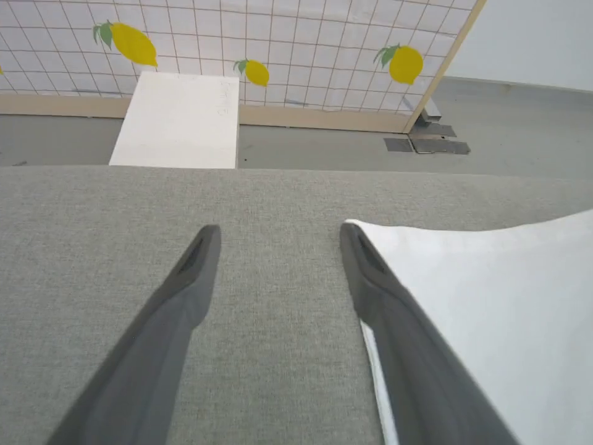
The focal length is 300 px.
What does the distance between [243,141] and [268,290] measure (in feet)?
2.110

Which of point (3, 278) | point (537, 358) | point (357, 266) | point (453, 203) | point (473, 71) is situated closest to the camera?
point (357, 266)

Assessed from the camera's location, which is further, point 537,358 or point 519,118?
point 519,118

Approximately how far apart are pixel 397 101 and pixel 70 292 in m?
0.805

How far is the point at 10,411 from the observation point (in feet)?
0.492

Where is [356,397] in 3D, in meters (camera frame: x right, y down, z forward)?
(0.035, 0.103, 0.184)

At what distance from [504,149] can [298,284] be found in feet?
3.132

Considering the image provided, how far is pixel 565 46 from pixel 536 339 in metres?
1.101

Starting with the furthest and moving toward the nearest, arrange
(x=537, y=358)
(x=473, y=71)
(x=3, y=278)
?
(x=473, y=71) → (x=537, y=358) → (x=3, y=278)

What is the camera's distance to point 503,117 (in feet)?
3.279

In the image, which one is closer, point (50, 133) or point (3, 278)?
point (3, 278)

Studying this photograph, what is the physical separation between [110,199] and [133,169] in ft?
0.130

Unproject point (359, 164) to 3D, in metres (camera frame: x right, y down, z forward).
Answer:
(0.160, -0.151, 0.797)

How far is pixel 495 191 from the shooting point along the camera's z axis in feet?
1.040

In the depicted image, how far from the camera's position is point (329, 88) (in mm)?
737

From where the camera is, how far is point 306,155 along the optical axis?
2.606 feet

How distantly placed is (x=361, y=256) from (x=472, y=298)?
0.556 feet

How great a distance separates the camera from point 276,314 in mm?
204

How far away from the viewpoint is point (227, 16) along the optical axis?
1.860 feet

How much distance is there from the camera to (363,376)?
19.2 cm

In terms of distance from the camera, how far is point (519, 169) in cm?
87.2

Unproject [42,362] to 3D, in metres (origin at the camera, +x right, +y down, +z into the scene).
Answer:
(-0.151, 0.084, 0.165)

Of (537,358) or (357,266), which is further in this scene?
(537,358)
